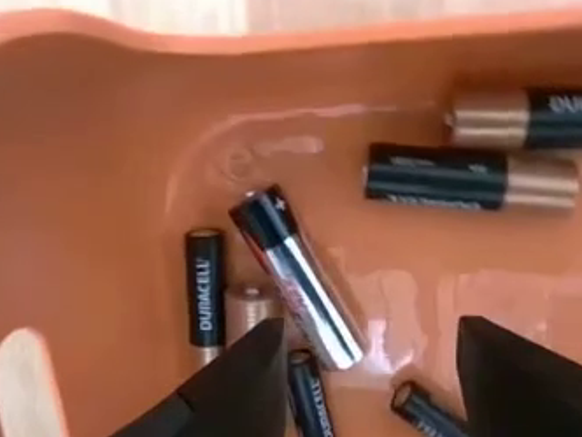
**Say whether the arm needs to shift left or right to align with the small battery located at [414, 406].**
right

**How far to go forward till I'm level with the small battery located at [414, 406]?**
30 millimetres

